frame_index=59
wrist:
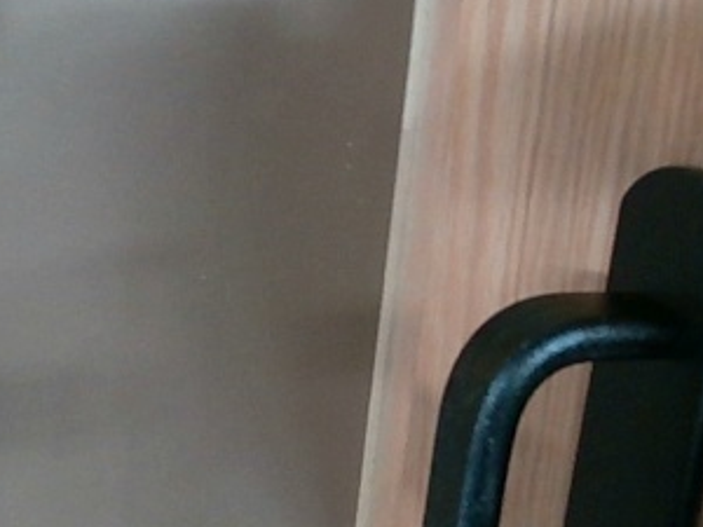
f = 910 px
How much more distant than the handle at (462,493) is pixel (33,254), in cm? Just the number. 22.3
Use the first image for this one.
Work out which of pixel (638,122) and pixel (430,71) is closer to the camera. pixel (638,122)
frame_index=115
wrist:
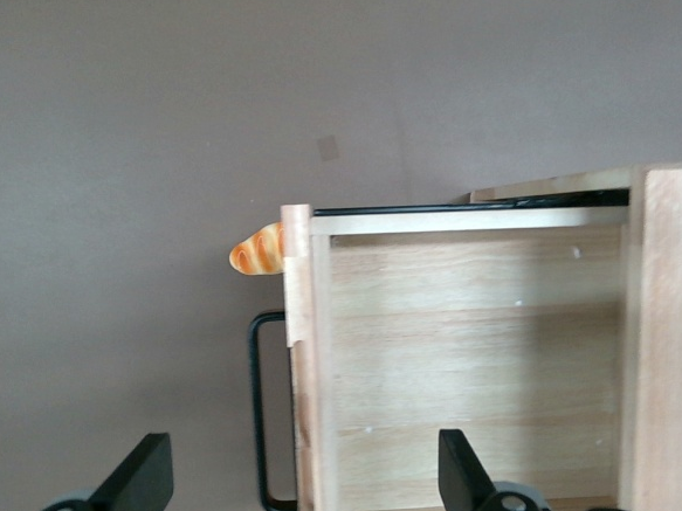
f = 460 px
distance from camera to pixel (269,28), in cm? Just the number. 57.2
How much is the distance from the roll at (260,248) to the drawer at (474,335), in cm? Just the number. 27.9
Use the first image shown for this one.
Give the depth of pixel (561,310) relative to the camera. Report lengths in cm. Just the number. 15.3
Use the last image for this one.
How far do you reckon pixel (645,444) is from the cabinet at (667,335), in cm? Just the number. 7.4
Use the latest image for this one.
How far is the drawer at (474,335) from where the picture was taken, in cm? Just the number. 40.3
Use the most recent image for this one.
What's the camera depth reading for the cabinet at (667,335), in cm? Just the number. 28.6
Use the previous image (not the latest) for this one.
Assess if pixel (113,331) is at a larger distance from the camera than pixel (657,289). yes
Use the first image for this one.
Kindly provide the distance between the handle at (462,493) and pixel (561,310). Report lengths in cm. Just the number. 3.4
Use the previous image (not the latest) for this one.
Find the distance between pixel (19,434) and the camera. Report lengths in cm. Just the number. 38.4
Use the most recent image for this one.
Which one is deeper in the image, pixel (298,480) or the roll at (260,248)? roll at (260,248)
